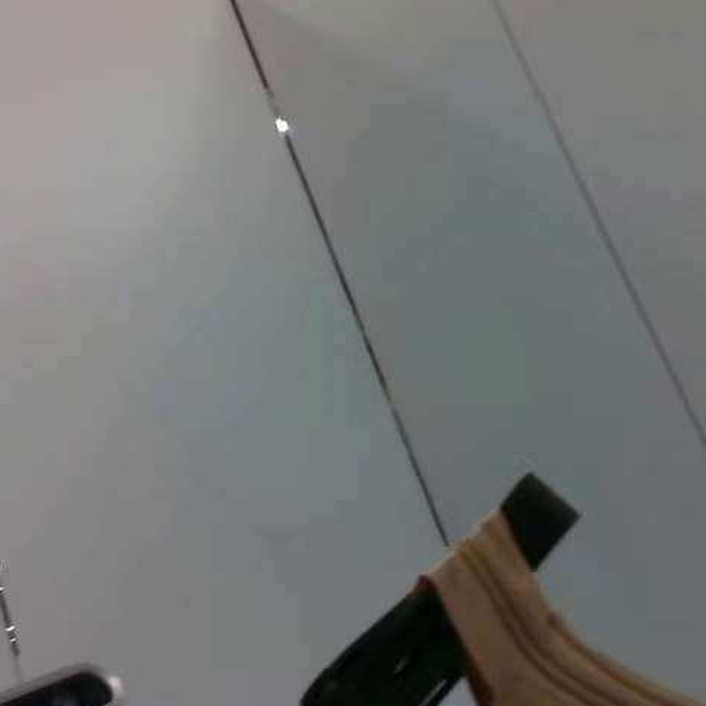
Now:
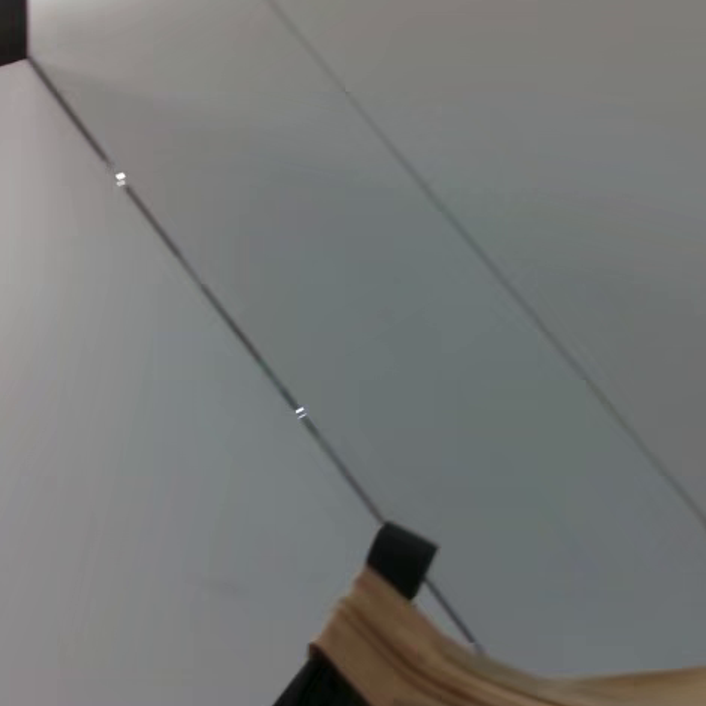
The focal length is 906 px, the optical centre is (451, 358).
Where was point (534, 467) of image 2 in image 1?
[609, 500]
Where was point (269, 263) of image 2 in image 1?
[397, 225]
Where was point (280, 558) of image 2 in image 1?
[323, 516]
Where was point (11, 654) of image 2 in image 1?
[44, 530]
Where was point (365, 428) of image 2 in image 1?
[443, 414]
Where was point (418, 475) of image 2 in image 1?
[483, 475]
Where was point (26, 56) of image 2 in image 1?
out of view
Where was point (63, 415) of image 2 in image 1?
[159, 316]
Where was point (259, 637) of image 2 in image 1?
[281, 588]
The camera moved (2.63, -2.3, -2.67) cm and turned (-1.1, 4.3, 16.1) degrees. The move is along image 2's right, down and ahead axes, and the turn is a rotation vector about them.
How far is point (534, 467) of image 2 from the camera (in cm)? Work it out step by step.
In image 1: (609, 500)
Lens distortion: small
With the camera's turn undone = (609, 500) rotated by (1.1, -4.3, -16.1) degrees = (570, 442)
Parallax in x = 570 - 534 = 36 px
Pixels from centre = 570 - 451 = 119 px
Depth = (focal length * move right - pixels from centre * move ahead) / parallax = (906 * 2.63 - 119 * (-2.67)) / 36 = (2382.78 - (-317.73)) / 36 = 2700.51 / 36 = 75.0 cm
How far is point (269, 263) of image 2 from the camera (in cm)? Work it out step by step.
In image 1: (397, 225)
Lens distortion: small
With the camera's turn undone = (397, 225) rotated by (1.1, -4.3, -16.1) degrees = (291, 236)
Parallax in y = 236 - 263 = -27 px
Pixels from centre = 236 - 358 = -122 px
Depth = (focal length * move down - pixels from centre * move ahead) / parallax = (906 * (-2.3) - (-122) * (-2.67)) / (-27) = (-2083.8 - 325.74) / (-27) = -2409.54 / (-27) = 89.2 cm
